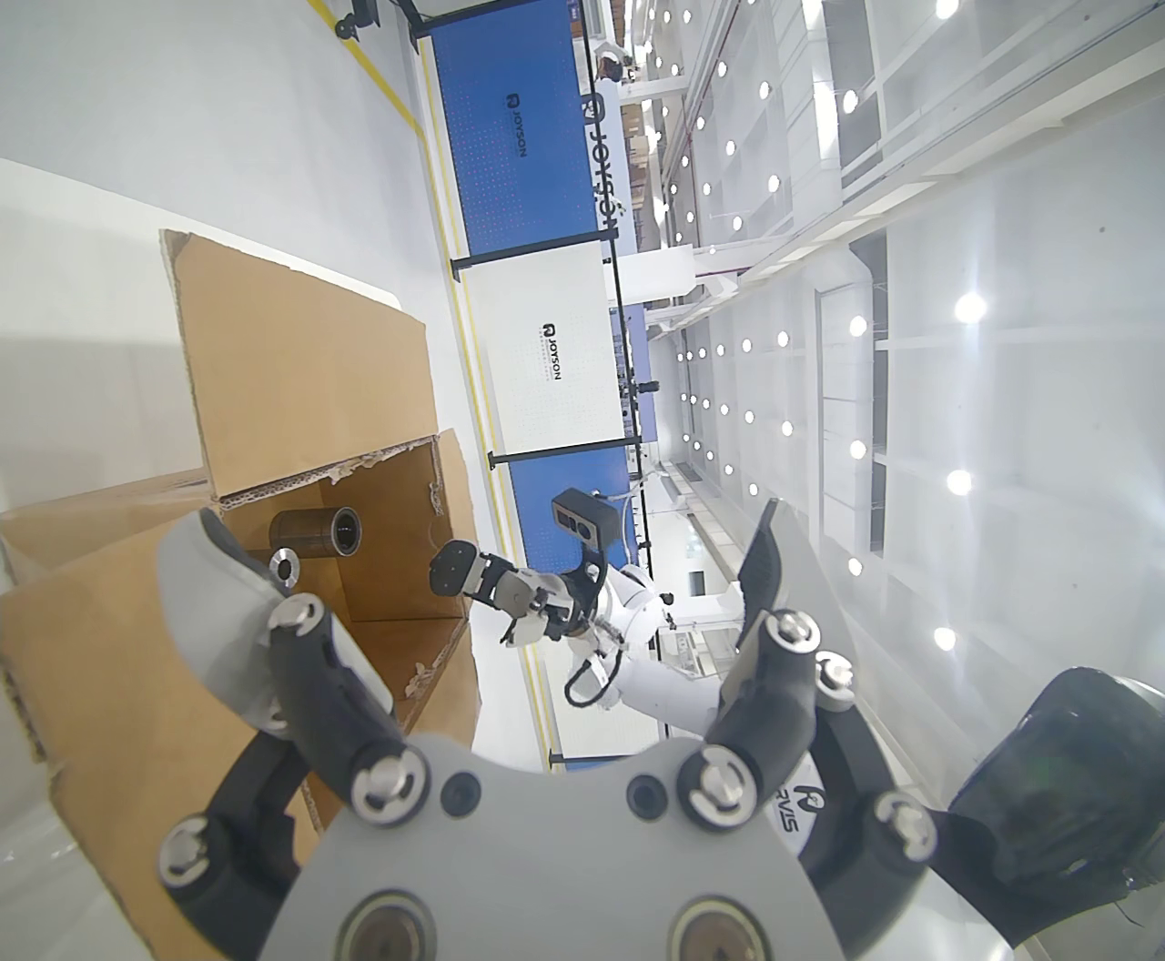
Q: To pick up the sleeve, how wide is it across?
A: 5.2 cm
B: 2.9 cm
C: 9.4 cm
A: A
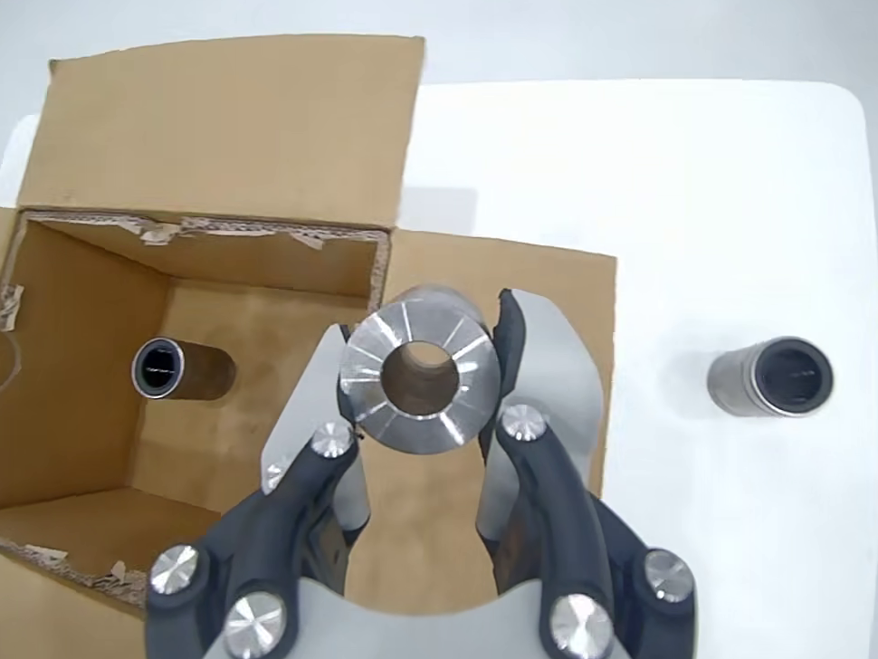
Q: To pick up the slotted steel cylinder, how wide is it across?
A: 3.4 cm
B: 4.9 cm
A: A
